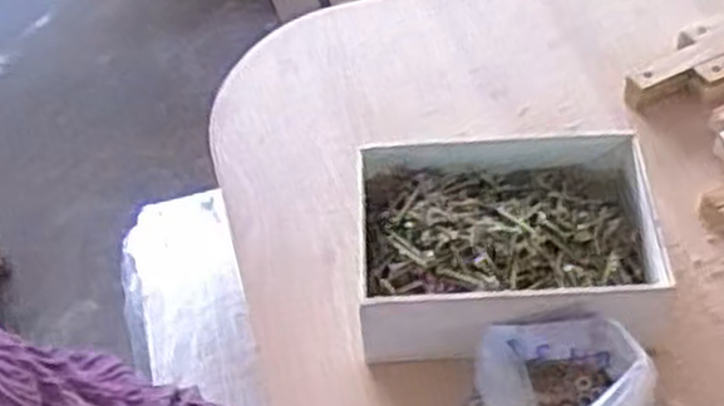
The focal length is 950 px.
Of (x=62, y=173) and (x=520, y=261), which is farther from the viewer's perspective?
(x=62, y=173)

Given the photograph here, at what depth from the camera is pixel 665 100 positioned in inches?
29.66

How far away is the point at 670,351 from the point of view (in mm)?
610

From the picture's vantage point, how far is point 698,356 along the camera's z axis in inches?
23.95

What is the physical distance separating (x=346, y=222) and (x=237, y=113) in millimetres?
145

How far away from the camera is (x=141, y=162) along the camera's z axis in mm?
1956

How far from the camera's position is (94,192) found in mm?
1927

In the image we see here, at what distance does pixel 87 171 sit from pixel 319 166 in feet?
4.299

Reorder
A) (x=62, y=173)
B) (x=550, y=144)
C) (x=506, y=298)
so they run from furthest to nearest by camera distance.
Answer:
(x=62, y=173) > (x=550, y=144) > (x=506, y=298)

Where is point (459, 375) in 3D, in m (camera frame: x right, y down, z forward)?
(0.062, 0.109, 0.594)

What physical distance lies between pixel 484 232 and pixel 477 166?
7.4 cm

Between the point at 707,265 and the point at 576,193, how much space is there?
107 millimetres

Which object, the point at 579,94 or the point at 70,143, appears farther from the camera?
the point at 70,143

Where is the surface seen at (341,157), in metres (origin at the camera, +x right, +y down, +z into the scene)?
(-0.015, -0.035, 0.727)

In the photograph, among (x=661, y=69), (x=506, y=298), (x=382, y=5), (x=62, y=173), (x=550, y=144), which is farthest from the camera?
(x=62, y=173)

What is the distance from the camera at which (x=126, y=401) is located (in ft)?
1.185

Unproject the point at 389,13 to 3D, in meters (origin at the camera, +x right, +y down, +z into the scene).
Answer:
(0.024, -0.164, 0.830)

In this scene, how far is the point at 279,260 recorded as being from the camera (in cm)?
69.0

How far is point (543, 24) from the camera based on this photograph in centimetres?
81.8

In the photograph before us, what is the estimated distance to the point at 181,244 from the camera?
81.2cm

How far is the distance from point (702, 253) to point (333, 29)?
0.359m

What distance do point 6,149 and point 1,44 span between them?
0.221 metres

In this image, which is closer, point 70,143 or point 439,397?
point 439,397
